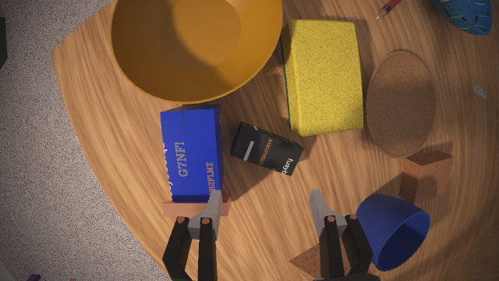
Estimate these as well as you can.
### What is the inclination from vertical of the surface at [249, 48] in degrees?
47

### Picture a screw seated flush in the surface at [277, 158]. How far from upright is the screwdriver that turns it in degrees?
0

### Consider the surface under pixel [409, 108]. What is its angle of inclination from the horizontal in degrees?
0

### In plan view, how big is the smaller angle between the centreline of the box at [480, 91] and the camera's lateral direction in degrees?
6

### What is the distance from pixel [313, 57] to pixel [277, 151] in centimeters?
9.2

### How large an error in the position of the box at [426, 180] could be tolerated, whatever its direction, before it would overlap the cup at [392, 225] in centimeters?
1.5

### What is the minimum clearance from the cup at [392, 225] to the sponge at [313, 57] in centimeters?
10.3

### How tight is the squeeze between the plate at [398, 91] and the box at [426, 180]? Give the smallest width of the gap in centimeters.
0.7

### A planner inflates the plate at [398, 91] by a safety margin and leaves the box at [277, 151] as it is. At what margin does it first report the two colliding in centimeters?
8.5

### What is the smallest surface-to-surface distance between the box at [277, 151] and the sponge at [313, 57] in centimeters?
1.1

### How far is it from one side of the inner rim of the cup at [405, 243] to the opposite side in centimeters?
8.1

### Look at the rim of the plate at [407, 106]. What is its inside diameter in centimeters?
13.4

